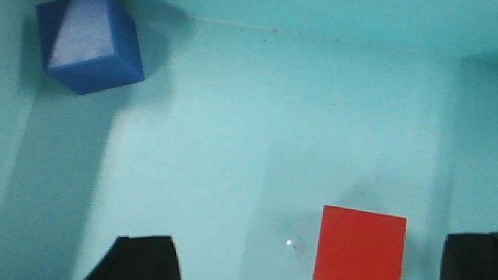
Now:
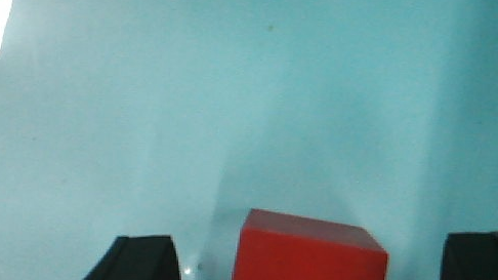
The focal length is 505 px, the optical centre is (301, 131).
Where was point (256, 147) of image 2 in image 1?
[327, 174]
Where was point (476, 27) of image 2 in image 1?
[459, 98]
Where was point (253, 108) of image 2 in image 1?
[324, 151]
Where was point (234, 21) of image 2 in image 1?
[311, 101]
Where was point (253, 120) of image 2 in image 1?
[324, 158]
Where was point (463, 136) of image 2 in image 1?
[456, 164]
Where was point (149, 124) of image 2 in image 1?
[263, 162]
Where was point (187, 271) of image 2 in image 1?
[288, 247]
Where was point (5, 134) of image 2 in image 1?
[183, 170]
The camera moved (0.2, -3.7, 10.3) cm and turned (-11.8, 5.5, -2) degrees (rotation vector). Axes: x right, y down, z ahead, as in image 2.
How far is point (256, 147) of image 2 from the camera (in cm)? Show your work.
In image 1: (327, 174)
Lens distortion: small
With the camera's turn undone = (327, 174) rotated by (11.8, -5.5, 2) degrees = (279, 70)
Shift in y = 70 − 147 = -77 px
Pixels from centre = 70 − 131 = -61 px
Depth = (focal length × move down − pixels from centre × move ahead) ÷ shift = (505 × (-3.7) − (-61) × 10.3) ÷ (-77) = (-1868.5 − (-628.3)) ÷ (-77) = -1240.2 ÷ (-77) = 16.1 cm
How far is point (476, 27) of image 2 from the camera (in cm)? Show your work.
In image 1: (459, 98)
Lens distortion: small
With the camera's turn undone = (459, 98) rotated by (11.8, -5.5, 2) degrees = (414, -2)
Shift in x = 414 − 476 = -62 px
Pixels from centre = 414 − 301 = 113 px
Depth = (focal length × move right − pixels from centre × move ahead) ÷ shift = (505 × 0.2 − 113 × 10.3) ÷ (-62) = (101 − 1163.9) ÷ (-62) = -1062.9 ÷ (-62) = 17.1 cm
